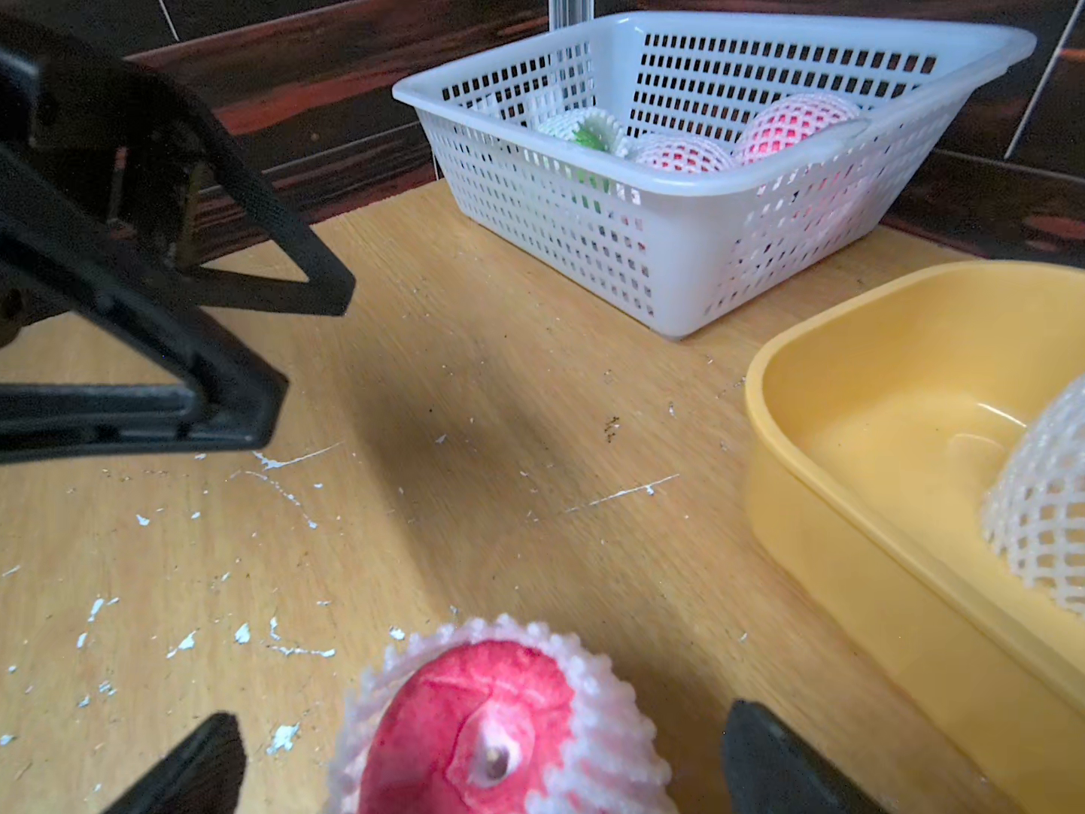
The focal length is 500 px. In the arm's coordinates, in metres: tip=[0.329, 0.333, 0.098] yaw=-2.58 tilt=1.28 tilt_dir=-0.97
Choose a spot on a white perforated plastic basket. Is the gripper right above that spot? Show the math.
White perforated plastic basket: pixel (673, 245)
Where the gripper would land: (490, 773)
Offset right in the image ≈ 0.095 m
Offset up in the image ≈ 0.212 m
Image right, in the arm's axes = (cos(yaw), sin(yaw)) = (cos(-2.58), sin(-2.58)) = (-0.846, -0.533)
Image up, in the arm's axes = (-sin(yaw), cos(yaw)) = (0.533, -0.846)
Move = offset right × image right + offset up × image up = 0.095 × (-0.846, -0.533) + 0.212 × (0.533, -0.846) = (0.033, -0.230) m
Target = tip + move = (0.329, 0.333) + (0.033, -0.230) = (0.362, 0.103) m
Length of the move = √(0.033² + (-0.230)²) = 0.232 m
Lined up (within 0.02 m)? 0.232 ≥ 0.02, so no
